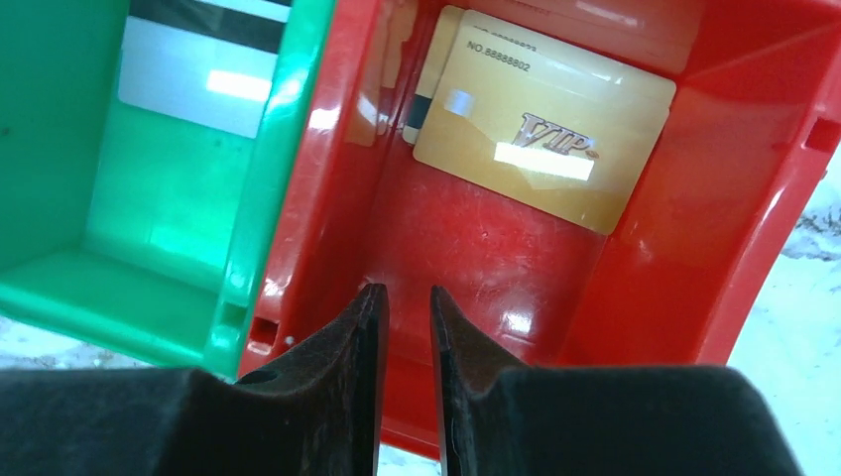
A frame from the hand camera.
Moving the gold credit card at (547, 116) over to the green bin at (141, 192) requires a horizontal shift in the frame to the left.
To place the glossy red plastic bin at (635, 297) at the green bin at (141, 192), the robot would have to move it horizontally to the left in the image.
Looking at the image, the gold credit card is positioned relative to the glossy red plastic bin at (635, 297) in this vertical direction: up.
